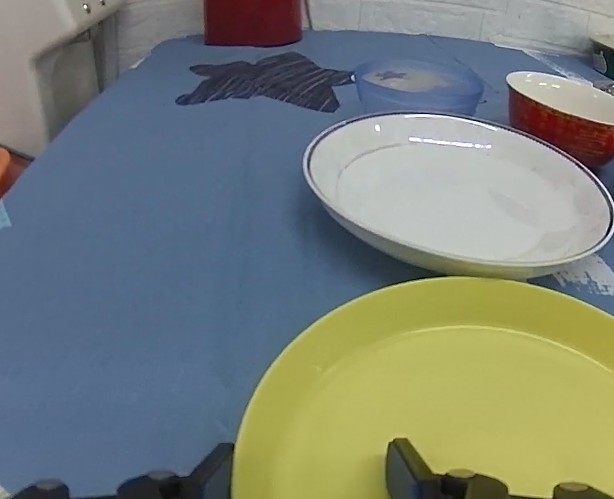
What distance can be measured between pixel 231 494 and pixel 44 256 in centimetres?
19.5

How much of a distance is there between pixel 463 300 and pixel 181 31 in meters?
0.704

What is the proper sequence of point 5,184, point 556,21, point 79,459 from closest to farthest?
point 79,459 → point 5,184 → point 556,21

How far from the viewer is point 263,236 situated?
0.271 meters

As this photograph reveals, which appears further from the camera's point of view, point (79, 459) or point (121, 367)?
point (121, 367)

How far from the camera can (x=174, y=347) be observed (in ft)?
0.676

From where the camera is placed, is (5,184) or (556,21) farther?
(556,21)

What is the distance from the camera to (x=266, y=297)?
231 millimetres

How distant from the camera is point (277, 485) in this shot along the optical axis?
141 millimetres

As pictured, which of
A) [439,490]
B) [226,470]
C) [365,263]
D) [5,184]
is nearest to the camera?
[439,490]

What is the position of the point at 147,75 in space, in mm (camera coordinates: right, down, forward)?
(-180, -201, 546)

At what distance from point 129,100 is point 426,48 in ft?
1.316

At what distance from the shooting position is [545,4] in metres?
0.715

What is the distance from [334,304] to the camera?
0.228 m

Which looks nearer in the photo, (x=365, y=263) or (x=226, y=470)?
(x=226, y=470)

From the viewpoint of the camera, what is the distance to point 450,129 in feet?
1.110

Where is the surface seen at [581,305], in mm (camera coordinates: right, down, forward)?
(109, 19, 184)

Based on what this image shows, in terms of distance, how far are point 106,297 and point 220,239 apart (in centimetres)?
6.7

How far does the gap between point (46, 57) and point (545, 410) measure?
2.113 feet

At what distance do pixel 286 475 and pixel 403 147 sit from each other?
0.782 feet

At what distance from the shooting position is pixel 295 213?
0.951ft

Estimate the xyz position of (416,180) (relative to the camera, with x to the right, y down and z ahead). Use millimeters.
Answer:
(65, -42, 303)

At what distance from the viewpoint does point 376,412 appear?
16.6 centimetres
